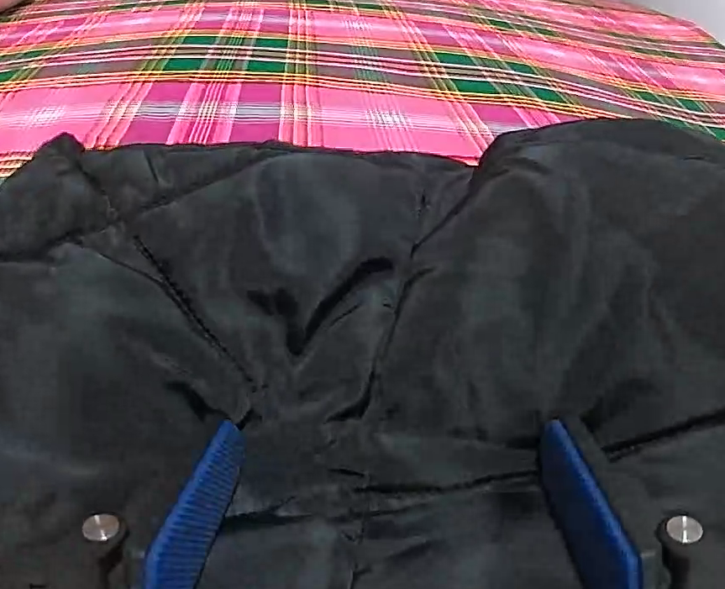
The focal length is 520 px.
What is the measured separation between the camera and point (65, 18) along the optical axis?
53.5cm

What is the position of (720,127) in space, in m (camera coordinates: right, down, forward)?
(0.454, -0.213, 0.519)

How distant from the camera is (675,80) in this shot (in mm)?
614

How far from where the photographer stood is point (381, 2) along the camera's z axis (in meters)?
0.655

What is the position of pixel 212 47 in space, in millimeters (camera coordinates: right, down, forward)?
(-151, -243, 455)

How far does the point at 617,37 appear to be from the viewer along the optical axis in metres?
0.730

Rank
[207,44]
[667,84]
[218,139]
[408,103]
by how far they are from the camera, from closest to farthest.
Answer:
[218,139] → [408,103] → [207,44] → [667,84]

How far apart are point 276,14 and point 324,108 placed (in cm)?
28.1

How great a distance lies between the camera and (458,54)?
52.9 cm

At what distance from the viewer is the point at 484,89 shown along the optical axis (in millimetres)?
458

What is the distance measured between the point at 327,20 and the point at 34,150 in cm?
39.6

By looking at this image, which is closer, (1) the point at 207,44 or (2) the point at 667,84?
(1) the point at 207,44

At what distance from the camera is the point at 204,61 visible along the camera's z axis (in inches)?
16.72

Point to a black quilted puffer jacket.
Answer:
(394, 300)

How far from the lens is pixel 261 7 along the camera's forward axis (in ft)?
1.905

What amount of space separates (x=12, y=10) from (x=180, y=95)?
0.524 meters

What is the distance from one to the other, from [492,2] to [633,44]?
25.7cm

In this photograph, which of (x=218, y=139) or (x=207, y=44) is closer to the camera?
(x=218, y=139)
